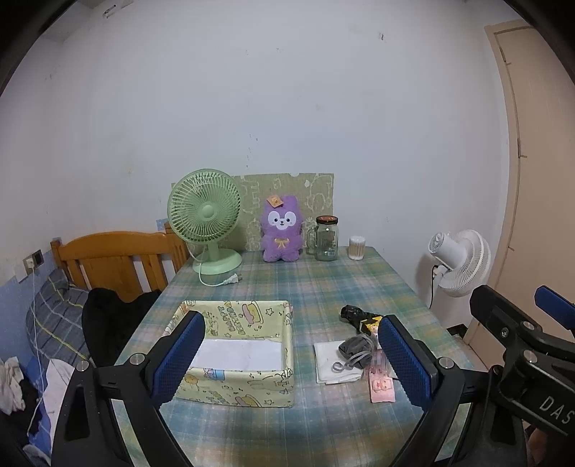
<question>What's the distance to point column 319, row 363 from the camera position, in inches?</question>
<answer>Somewhere near 13.1 in.</answer>
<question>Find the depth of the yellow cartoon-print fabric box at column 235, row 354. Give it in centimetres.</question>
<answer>36.3 cm.</answer>
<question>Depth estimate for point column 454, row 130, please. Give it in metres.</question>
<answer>Close to 0.665 m.</answer>
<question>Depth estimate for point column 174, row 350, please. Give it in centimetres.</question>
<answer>The depth is 7.5 cm.</answer>
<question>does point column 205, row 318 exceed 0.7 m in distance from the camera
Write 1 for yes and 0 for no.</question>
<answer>0</answer>
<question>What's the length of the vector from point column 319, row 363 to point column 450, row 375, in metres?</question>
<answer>Around 0.312 m, point to point.</answer>
